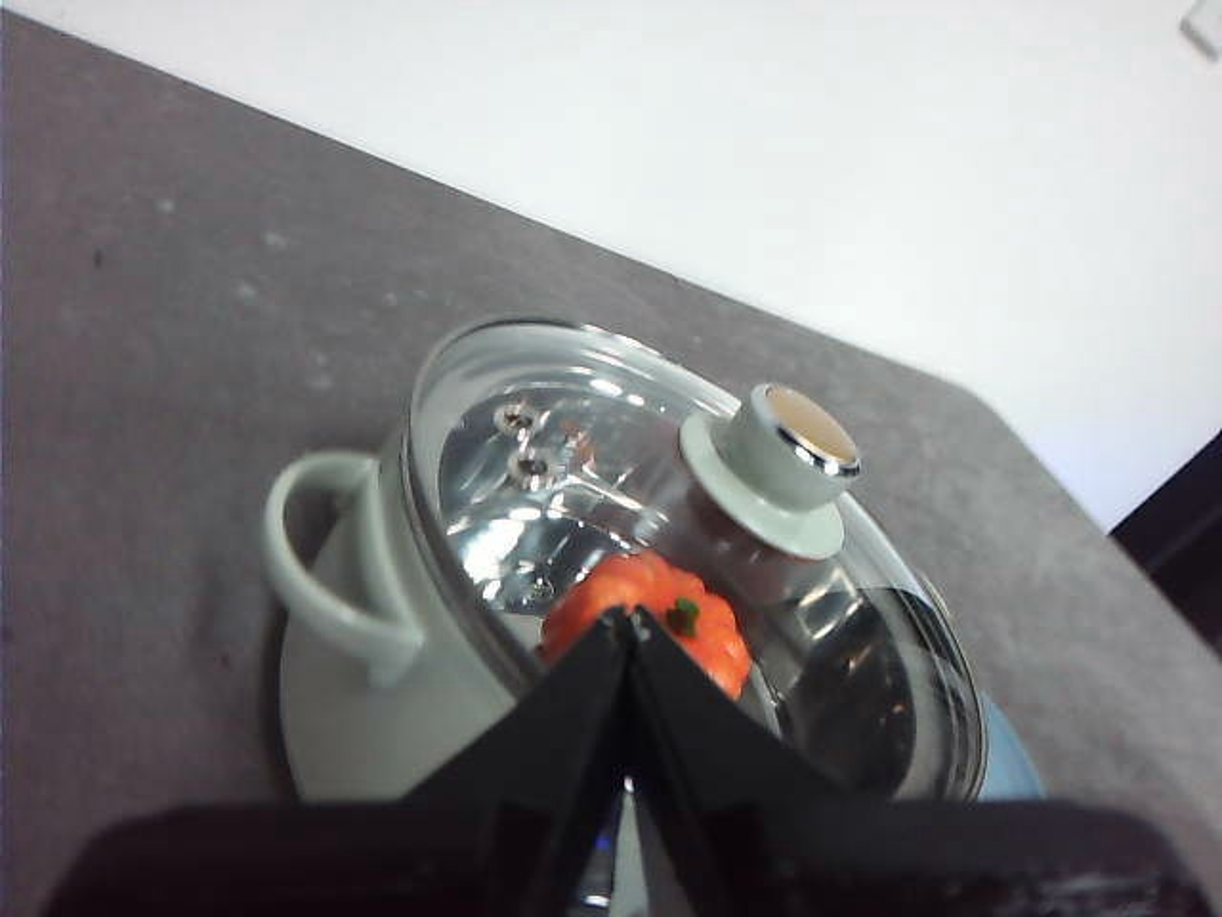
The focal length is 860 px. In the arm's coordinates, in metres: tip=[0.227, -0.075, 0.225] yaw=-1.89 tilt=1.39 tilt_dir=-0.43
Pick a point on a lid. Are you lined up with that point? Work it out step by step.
Lid: at (562, 447)
Going straight down, the gripper lands: below the image
Offset right in the image ≈ 0.029 m
Offset up in the image ≈ 0.225 m
Image right, in the arm's axes = (cos(yaw), sin(yaw)) = (cos(-1.89), sin(-1.89)) = (-0.314, -0.949)
Image up, in the arm's axes = (-sin(yaw), cos(yaw)) = (0.949, -0.314)
Move = offset right · image right + offset up · image up = 0.029 · (-0.314, -0.949) + 0.225 · (0.949, -0.314) = (0.204, -0.098) m
New position = tip + move = (0.227, -0.075) + (0.204, -0.098) = (0.431, -0.173) m
Length of the move = √(0.204² + (-0.098)²) = 0.226 m
Lined up (within 0.02 m)? 0.226 ≥ 0.02, so no
